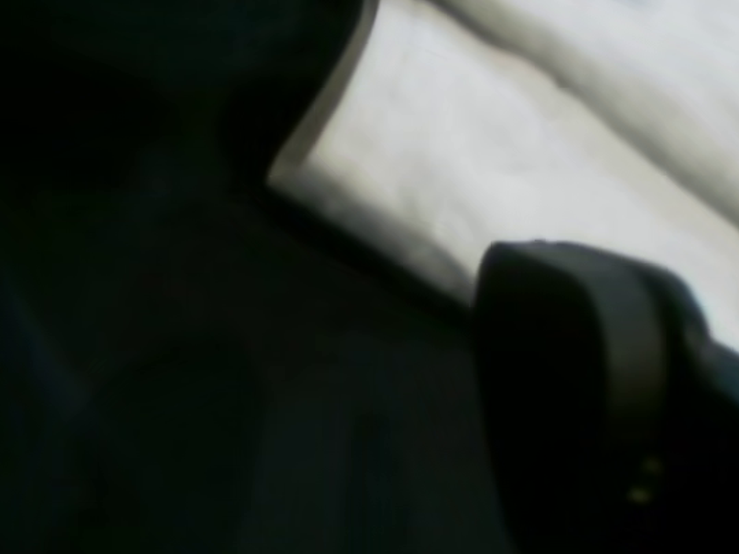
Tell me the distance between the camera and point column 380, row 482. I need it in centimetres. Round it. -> The depth of point column 380, row 482 is 17 centimeters.
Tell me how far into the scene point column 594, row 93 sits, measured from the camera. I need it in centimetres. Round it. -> The distance between the lens and point column 594, row 93 is 23 centimeters.
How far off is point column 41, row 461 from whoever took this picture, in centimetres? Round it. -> The estimated depth of point column 41, row 461 from the camera is 14 centimeters.
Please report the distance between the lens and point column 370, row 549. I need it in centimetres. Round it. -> Along the camera's viewing axis, point column 370, row 549 is 16 centimeters out.
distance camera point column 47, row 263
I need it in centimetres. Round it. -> By my estimate, point column 47, row 263 is 15 centimeters from the camera.
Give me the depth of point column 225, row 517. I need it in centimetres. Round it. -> The estimated depth of point column 225, row 517 from the camera is 15 centimeters.
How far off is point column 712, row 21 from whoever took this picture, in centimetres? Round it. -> Along the camera's viewing axis, point column 712, row 21 is 25 centimeters out.
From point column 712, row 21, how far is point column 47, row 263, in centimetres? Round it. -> Point column 47, row 263 lies at a distance from point column 712, row 21 of about 21 centimeters.
